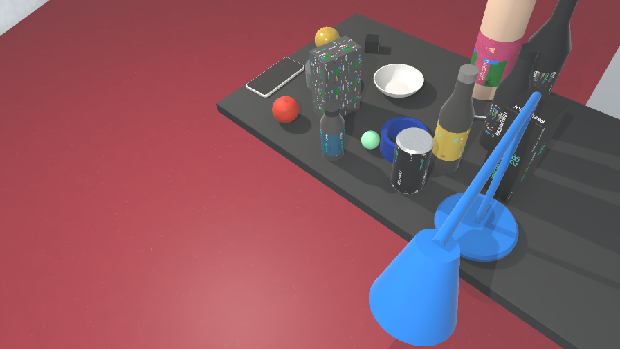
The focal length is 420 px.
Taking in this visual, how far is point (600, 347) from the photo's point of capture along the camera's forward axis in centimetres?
61.8

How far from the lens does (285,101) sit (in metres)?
0.933

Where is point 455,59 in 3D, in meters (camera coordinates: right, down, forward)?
(0.380, -0.300, 1.090)

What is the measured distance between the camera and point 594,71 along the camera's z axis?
7.815ft

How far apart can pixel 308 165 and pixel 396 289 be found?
0.519m

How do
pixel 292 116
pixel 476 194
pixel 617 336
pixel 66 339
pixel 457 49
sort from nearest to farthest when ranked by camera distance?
pixel 476 194 → pixel 617 336 → pixel 292 116 → pixel 66 339 → pixel 457 49

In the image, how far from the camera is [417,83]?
101.0 centimetres

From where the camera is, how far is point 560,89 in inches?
90.56

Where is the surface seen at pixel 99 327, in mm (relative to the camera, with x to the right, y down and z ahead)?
(-798, 578, 1584)

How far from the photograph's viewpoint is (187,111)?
2.365 m

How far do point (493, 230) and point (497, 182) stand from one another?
0.331 feet

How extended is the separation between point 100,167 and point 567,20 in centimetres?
206.5

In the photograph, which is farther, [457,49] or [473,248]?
[457,49]

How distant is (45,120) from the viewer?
238.6 centimetres

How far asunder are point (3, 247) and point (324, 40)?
5.610 feet

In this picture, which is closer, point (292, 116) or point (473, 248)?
point (473, 248)

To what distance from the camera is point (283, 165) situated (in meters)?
2.057
